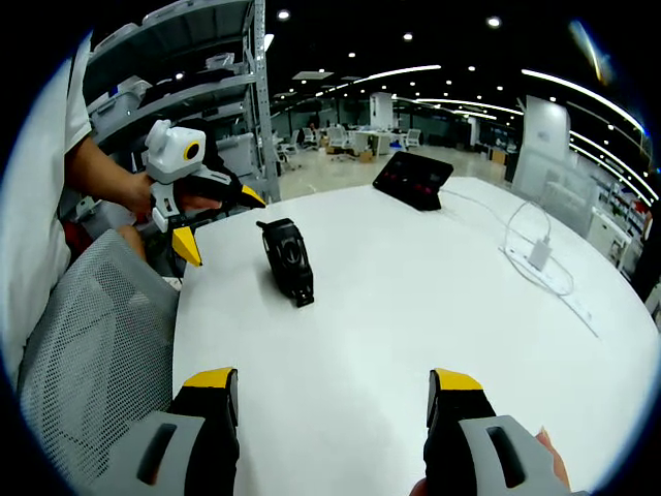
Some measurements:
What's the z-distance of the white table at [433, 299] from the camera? 10.4 inches
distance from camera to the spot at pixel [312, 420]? 6.1 inches
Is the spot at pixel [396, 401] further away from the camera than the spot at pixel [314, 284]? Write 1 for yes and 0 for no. 0
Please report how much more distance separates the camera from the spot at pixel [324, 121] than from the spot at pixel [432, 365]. 187.0 inches
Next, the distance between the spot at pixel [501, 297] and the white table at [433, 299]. 4.7 inches
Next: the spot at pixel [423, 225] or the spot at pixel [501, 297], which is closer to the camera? the spot at pixel [501, 297]
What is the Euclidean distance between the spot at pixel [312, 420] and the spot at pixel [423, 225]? 15.8 inches
